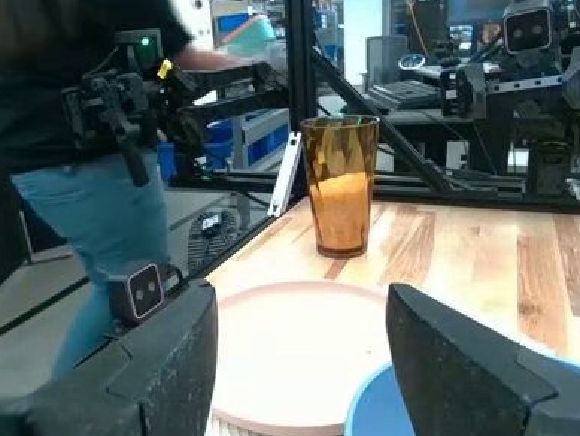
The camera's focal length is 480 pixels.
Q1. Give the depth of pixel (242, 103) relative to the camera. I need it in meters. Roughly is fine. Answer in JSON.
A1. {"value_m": 0.93}

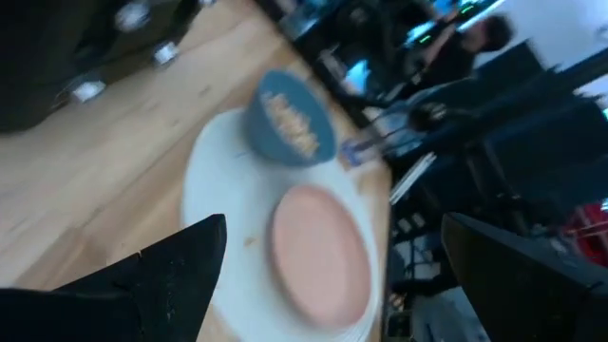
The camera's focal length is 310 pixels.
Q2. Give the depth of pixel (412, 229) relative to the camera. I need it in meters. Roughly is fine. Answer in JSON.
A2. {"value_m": 0.90}

